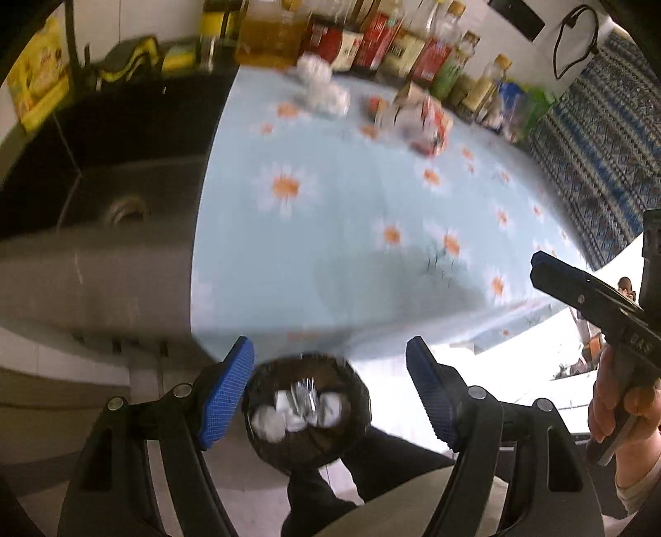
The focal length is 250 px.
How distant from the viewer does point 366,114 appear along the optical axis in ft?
1.025

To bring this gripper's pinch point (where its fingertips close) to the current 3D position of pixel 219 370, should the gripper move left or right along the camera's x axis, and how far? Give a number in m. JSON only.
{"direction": "left", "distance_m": 0.042}

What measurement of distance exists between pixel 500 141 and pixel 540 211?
8.92 inches

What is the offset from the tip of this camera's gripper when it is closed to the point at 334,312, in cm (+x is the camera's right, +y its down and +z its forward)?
(0.2, -0.9, 5.1)

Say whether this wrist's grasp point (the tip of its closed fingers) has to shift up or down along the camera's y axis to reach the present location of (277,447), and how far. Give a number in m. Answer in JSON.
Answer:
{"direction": "down", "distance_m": 0.324}

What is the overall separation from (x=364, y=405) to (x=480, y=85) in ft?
2.366

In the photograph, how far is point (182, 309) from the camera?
151mm

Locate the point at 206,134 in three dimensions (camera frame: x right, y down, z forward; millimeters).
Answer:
(-233, -265, 380)

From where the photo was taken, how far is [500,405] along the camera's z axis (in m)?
0.063

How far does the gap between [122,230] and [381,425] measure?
45.64 inches

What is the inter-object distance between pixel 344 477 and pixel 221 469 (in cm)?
50.2

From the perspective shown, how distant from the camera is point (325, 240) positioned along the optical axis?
0.203 m

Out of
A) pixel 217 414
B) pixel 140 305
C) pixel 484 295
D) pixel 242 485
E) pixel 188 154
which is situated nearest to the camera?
pixel 217 414

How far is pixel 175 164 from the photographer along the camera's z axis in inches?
16.05

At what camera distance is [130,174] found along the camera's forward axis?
14.57 inches

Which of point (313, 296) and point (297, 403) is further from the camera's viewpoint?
point (297, 403)

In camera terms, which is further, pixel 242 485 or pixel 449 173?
pixel 242 485

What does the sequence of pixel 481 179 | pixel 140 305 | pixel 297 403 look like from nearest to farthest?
pixel 140 305 < pixel 481 179 < pixel 297 403

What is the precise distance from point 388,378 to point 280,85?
1139 mm

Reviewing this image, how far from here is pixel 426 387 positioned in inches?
3.54

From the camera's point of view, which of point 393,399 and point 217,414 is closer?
point 217,414

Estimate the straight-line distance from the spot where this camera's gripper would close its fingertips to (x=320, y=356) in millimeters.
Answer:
379

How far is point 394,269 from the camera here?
0.211 meters

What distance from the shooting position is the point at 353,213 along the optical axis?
0.733ft

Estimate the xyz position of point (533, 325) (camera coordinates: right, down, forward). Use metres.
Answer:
(0.641, 0.156, 0.613)

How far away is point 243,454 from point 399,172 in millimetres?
1040

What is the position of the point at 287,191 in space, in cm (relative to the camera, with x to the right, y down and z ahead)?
(-3.8, -7.4, 21.2)
